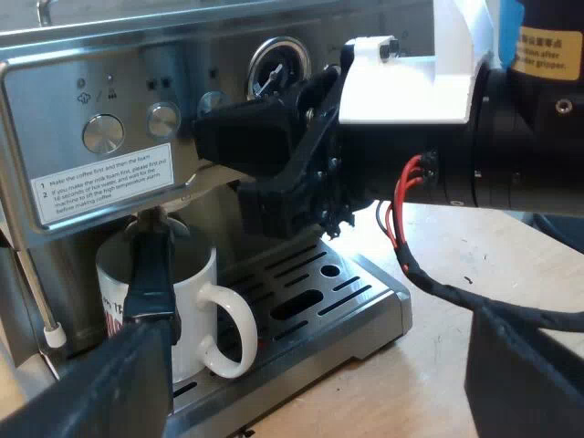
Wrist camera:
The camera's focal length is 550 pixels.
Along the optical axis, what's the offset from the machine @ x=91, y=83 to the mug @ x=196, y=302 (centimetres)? Approximately 13 cm
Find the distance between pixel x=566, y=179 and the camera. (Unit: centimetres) Approximately 21 cm
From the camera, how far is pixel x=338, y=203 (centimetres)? Approximately 24 cm
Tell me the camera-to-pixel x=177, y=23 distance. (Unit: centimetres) Approximately 26 cm
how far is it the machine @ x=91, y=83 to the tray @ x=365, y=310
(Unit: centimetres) Approximately 32 cm
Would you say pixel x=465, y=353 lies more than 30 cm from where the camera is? Yes
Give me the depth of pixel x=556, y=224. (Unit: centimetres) Approximately 109 cm
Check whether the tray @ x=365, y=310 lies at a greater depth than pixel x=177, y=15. Yes
